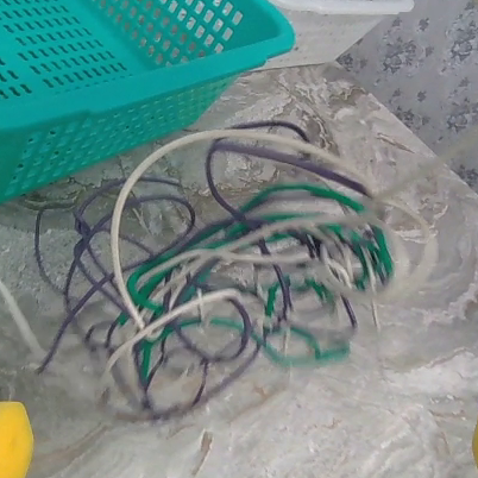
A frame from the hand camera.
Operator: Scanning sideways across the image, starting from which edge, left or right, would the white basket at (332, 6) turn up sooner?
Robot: Right
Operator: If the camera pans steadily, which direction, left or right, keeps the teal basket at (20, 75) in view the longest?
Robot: Left
